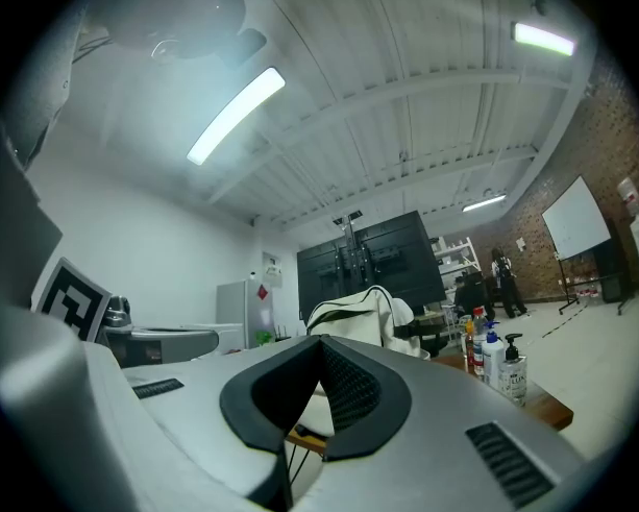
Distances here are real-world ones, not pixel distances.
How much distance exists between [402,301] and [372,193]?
2498 mm

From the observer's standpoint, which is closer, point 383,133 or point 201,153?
point 201,153

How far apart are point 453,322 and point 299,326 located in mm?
2856

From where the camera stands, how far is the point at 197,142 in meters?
1.037

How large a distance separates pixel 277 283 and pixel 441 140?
349.1cm

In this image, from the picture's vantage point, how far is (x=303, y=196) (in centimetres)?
261.5

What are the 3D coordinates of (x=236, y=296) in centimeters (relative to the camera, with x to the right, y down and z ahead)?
(-98.1, 47.7, 170.5)

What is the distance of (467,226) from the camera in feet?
9.854

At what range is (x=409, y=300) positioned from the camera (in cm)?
94.0

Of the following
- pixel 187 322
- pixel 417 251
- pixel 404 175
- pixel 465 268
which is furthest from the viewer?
pixel 465 268

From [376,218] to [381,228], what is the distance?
7.902 ft

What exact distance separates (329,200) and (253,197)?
132.5 centimetres

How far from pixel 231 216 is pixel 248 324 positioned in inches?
72.16

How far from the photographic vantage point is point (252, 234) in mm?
2775

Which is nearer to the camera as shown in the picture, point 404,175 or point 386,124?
point 386,124

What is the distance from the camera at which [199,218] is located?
193.7cm

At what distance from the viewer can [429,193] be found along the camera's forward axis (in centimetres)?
267.2

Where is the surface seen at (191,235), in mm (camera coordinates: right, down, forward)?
(-1725, -281, 1782)

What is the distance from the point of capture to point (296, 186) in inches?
93.26

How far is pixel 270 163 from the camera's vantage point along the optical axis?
1.897m

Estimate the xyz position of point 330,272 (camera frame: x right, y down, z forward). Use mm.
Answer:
(93, 136, 1270)

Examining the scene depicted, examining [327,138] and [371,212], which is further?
[371,212]

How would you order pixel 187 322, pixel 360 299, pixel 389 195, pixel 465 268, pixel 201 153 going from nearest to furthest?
pixel 360 299
pixel 201 153
pixel 187 322
pixel 389 195
pixel 465 268
